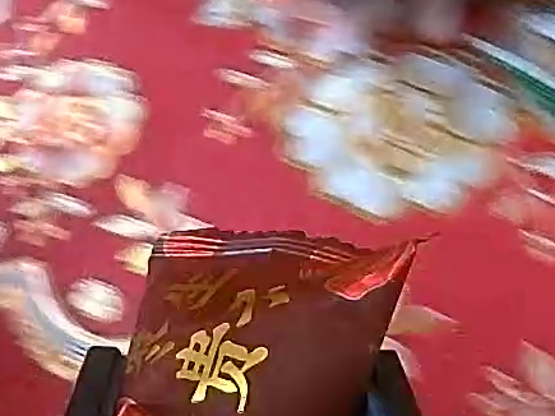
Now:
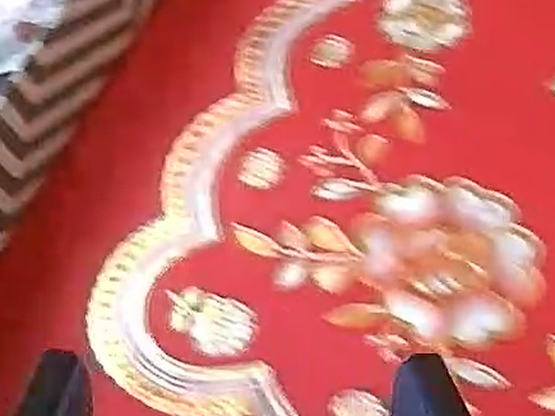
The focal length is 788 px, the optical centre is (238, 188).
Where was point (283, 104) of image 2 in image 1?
out of view
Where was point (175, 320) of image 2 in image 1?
out of view
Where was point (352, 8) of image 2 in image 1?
out of view
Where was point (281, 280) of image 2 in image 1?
out of view
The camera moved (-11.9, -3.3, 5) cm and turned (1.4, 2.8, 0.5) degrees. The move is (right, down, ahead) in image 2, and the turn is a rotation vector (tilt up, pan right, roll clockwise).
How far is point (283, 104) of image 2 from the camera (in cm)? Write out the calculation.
Same point in image 1: out of view, so can't triangulate
Depth: about 23.3 cm
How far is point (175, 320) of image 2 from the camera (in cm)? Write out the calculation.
Same point in image 1: out of view, so can't triangulate
Depth: about 20.8 cm
